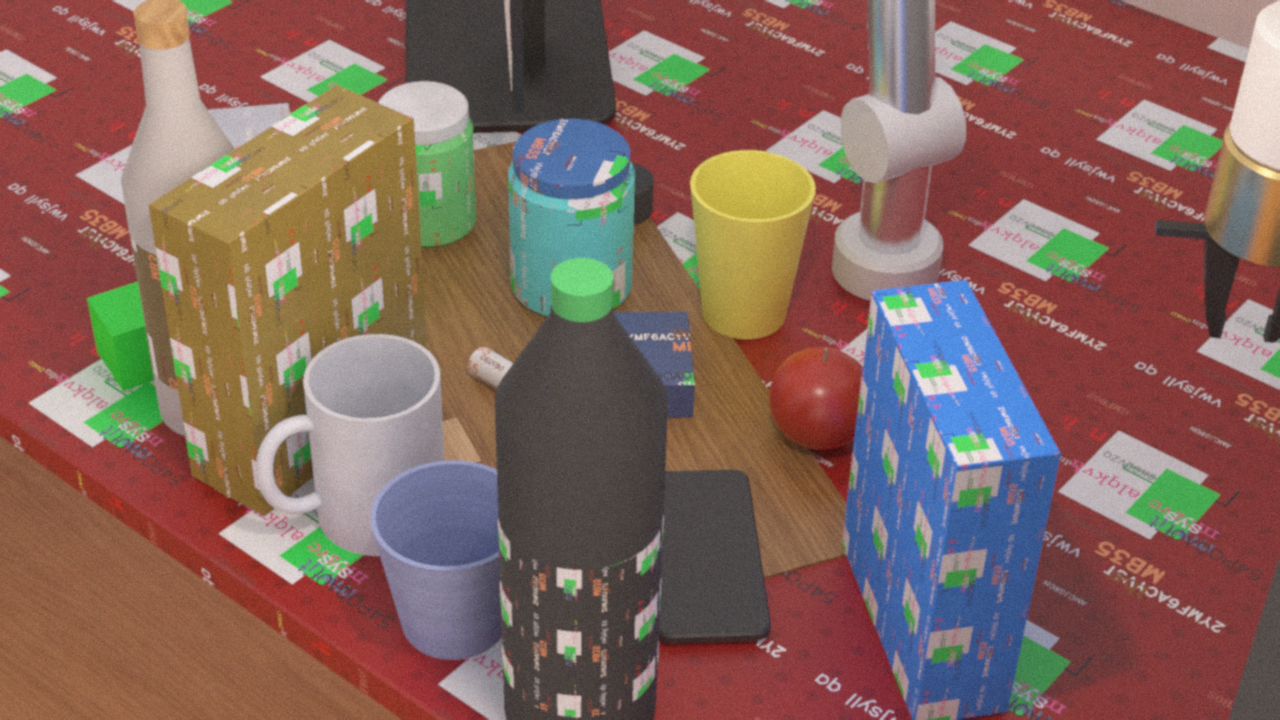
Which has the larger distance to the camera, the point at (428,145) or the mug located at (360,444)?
The point at (428,145).
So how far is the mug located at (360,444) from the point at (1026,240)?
0.58 m.
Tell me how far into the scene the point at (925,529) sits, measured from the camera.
1.11 m.
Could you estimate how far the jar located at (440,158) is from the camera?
1.46 m.
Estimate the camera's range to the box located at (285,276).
1.21 m.
